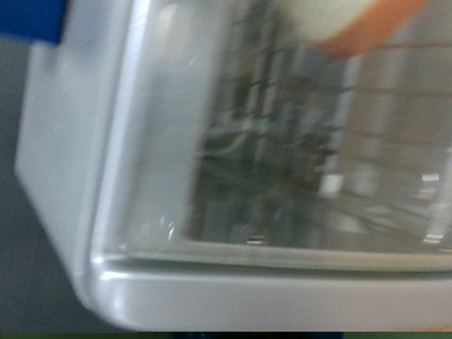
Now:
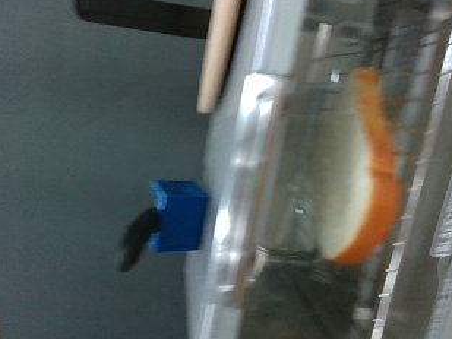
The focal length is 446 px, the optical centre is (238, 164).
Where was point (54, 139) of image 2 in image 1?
out of view
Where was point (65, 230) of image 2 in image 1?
out of view
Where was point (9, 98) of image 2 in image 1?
out of view
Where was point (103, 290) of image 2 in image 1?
out of view
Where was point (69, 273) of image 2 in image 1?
out of view
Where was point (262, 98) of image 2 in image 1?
out of view
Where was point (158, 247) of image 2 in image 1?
out of view
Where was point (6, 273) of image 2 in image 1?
out of view
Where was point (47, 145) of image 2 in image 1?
out of view
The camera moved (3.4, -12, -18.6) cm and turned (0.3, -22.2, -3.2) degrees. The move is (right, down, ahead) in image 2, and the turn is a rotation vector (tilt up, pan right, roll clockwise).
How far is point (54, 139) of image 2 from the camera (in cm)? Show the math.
In image 1: out of view, so can't triangulate
Estimated depth ≈ 60.8 cm
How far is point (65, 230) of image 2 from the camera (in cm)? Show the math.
In image 1: out of view, so can't triangulate
Estimated depth ≈ 67.0 cm
